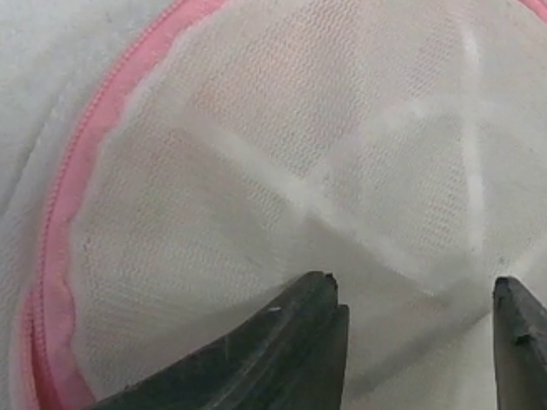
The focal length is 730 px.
**How far does the surface at (439,246) lie from the point of view of this shot? [cm]**
~15.3cm.

**distance from camera to the surface at (504,233)? [cm]**
~16.0cm.

**Please give distance of the surface at (492,240) from the surface at (439,246). [cm]**
~1.5cm.

